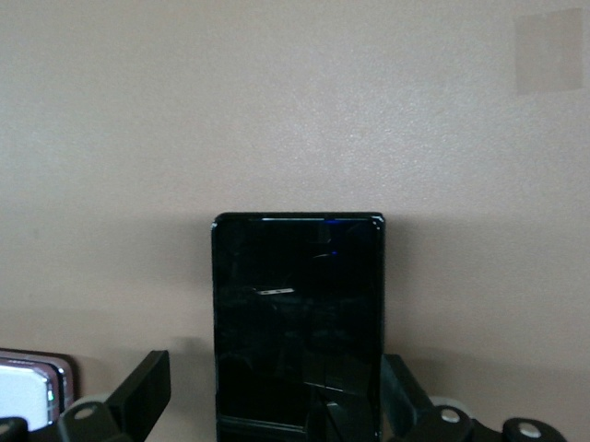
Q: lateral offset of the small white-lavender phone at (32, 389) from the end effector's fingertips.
About 111 millimeters to the left.
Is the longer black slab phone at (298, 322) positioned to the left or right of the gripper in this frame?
Right, no doubt.
